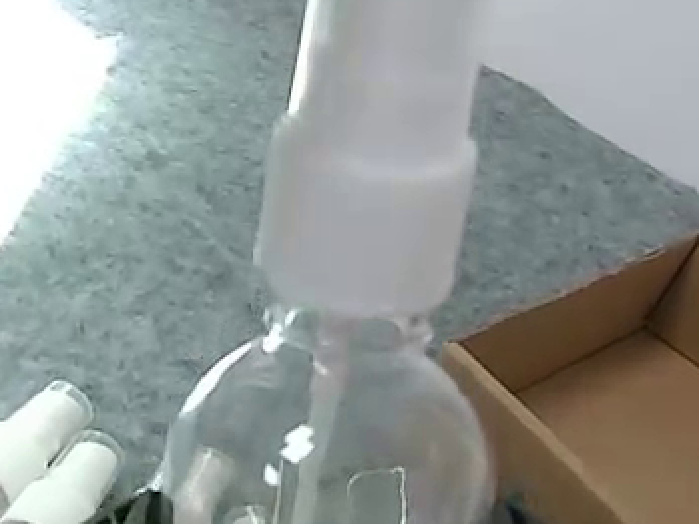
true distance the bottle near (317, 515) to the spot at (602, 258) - 338mm
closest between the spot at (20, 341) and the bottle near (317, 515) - The bottle near (317, 515)
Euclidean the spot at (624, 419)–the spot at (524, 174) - 165mm
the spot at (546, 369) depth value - 340mm
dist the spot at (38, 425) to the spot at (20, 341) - 47mm
